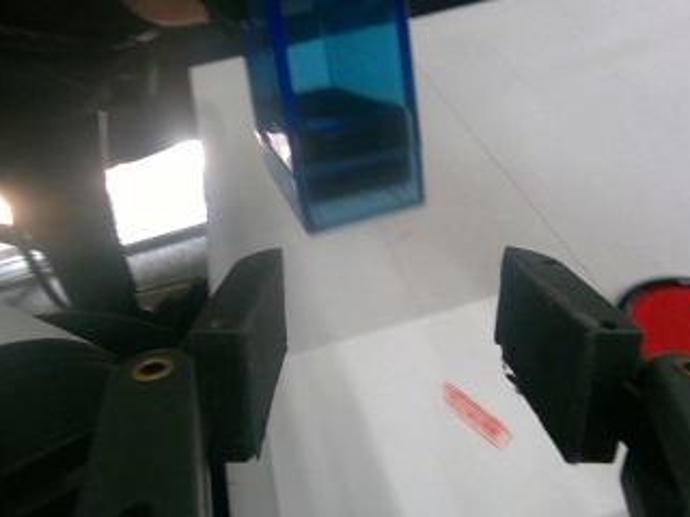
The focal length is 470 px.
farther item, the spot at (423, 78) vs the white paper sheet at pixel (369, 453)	the spot at (423, 78)
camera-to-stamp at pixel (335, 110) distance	0.11 meters
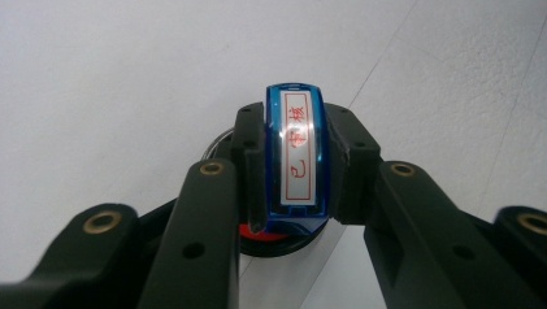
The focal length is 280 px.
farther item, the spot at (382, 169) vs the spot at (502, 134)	the spot at (502, 134)
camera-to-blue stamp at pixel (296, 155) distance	0.10 meters
